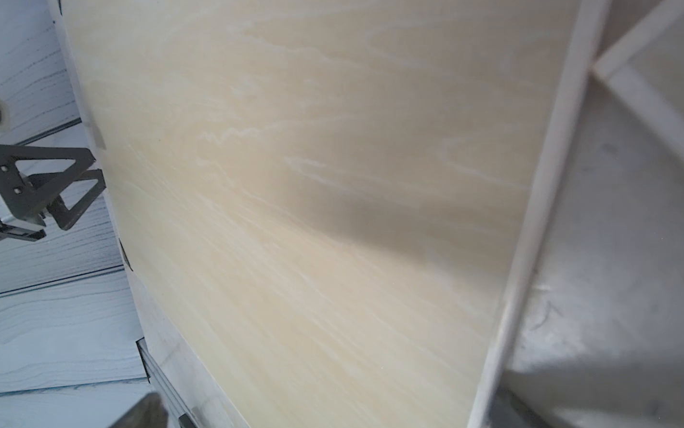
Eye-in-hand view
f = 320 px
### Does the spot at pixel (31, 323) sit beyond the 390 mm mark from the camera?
Yes.

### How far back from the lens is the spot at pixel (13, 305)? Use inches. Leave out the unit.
20.2

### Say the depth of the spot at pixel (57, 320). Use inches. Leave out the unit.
21.4

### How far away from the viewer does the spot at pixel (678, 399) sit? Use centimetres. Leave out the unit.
6.7

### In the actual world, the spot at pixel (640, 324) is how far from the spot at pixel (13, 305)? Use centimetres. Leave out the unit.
76.2

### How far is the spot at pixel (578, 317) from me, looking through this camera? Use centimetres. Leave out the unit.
7.6

